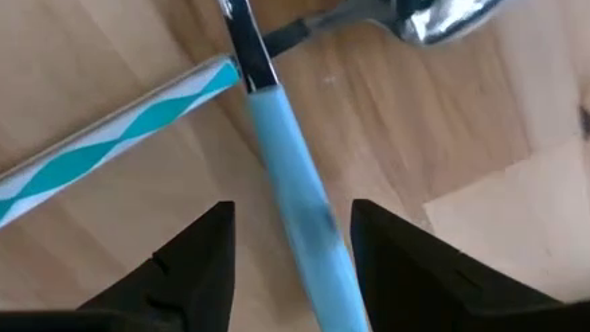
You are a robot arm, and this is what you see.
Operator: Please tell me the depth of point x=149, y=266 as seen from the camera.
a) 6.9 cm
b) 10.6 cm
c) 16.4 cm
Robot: a) 6.9 cm
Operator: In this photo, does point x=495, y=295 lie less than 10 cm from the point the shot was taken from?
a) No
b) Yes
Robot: b) Yes
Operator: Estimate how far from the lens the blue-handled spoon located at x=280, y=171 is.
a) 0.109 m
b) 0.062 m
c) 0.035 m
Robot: a) 0.109 m
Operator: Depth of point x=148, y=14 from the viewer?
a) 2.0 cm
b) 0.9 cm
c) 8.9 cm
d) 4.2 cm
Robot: c) 8.9 cm
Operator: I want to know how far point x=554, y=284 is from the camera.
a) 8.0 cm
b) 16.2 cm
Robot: b) 16.2 cm
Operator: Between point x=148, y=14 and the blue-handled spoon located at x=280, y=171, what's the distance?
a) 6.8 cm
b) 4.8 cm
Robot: b) 4.8 cm
